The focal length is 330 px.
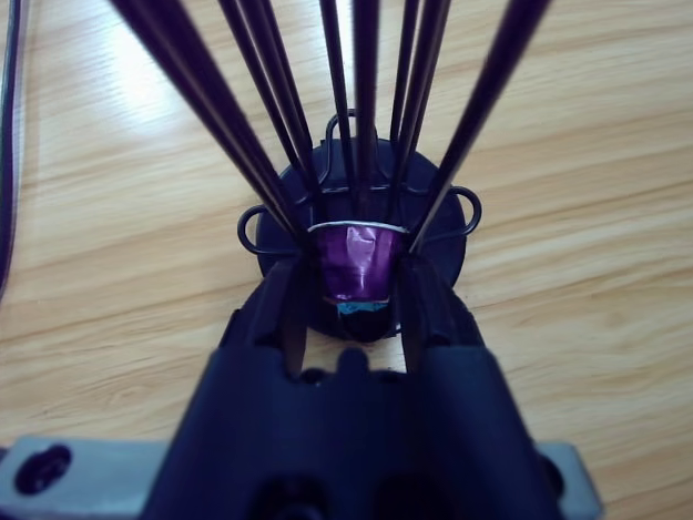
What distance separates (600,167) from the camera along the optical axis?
0.592 ft

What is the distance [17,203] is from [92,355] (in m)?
0.109

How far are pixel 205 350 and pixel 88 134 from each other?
0.155 m

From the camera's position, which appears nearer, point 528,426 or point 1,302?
point 528,426

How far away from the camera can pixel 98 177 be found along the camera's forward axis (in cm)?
19.9

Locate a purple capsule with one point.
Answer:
(355, 263)

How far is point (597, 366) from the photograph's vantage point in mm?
157

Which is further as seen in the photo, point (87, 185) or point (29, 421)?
point (87, 185)

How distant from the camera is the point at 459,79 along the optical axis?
199 mm

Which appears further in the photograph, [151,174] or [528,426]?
[151,174]

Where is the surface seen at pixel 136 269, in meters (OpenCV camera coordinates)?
(-0.116, 0.006, 0.184)

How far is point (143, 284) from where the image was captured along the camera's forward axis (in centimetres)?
18.2

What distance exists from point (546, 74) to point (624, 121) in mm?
52

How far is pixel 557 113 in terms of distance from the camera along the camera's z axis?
19.0 centimetres

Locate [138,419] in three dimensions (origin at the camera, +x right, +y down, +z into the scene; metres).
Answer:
(-0.106, 0.082, 0.166)

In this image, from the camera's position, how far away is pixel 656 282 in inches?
6.48

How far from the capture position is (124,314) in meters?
0.179

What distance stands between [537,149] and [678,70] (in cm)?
10.9
